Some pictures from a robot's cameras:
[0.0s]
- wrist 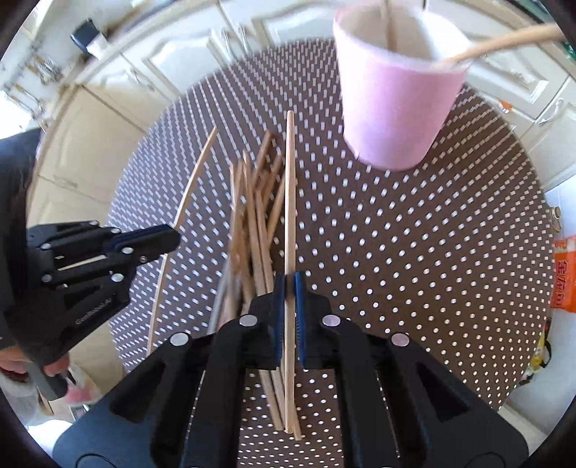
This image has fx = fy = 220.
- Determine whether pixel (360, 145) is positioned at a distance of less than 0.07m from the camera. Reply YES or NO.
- NO.
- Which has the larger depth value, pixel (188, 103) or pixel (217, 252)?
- Pixel (188, 103).
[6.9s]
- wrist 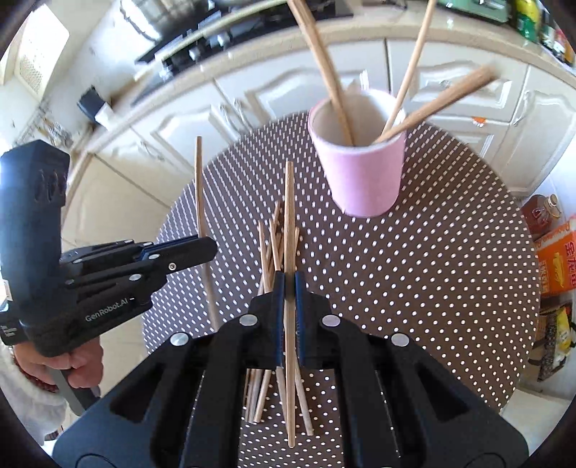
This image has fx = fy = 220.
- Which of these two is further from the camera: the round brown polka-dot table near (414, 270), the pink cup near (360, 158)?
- The round brown polka-dot table.
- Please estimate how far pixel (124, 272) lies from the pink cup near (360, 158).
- 0.177m.
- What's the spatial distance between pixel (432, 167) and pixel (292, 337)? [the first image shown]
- 0.165m.
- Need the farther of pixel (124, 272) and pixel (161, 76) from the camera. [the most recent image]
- Pixel (161, 76).
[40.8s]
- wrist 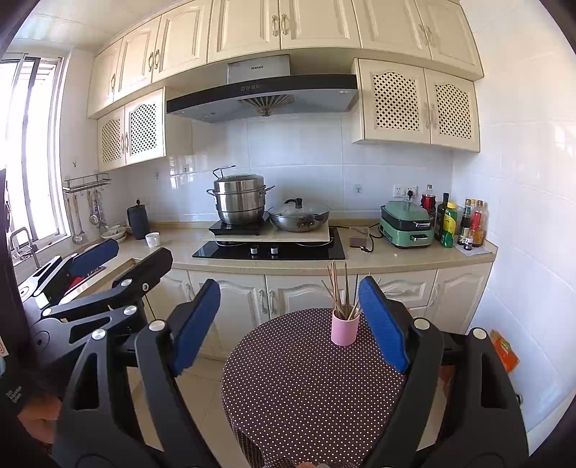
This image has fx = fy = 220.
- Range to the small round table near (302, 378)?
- 0.478m.
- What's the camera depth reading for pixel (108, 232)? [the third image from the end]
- 0.122m.
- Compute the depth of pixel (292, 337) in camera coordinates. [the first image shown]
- 0.125m.
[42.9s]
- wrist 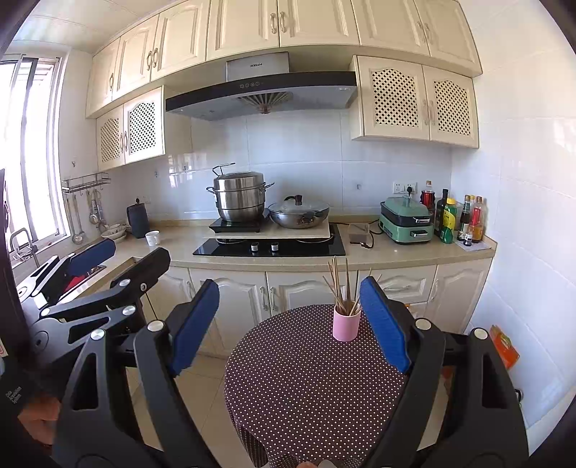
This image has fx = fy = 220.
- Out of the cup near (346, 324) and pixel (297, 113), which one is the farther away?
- Pixel (297, 113).
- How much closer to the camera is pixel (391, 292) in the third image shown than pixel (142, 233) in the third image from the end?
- 0.170m.
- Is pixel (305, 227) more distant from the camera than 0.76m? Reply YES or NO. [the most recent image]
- YES.
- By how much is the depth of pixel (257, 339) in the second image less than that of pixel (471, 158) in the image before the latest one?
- 0.905m.
